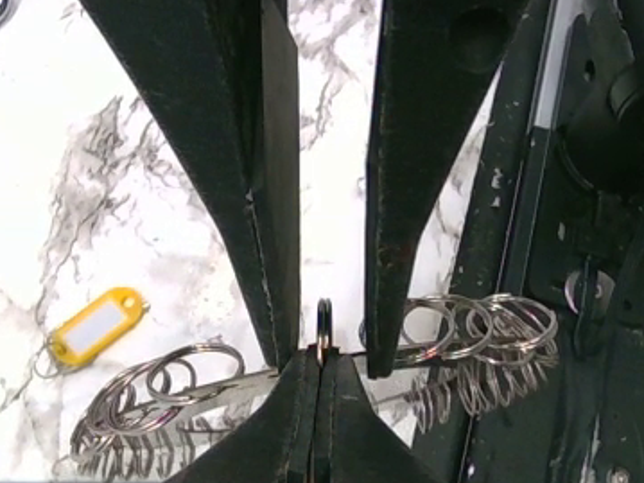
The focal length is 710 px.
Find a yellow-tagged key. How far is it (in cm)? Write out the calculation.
Pixel: (95, 327)
Opposite edges: (52, 360), (141, 294)
Span in pixels = √((141 - 52)² + (360 - 294)²) = 111 px
Physical span ≈ 5.3 cm
Depth = focal length · physical span / span in pixels = 710 · 5.3 / 111 = 33.9 cm
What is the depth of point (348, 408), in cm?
10.9
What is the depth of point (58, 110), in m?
0.389
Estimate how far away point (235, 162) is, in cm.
10.7
